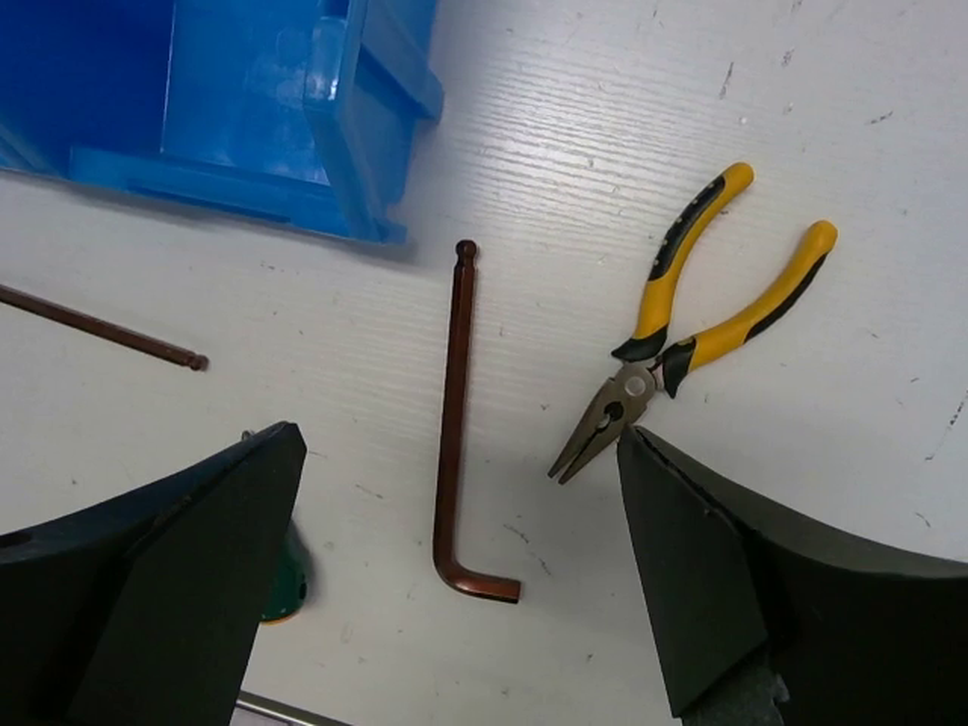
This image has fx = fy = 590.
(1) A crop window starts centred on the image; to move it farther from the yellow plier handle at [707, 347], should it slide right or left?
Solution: left
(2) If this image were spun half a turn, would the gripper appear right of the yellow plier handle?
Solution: yes
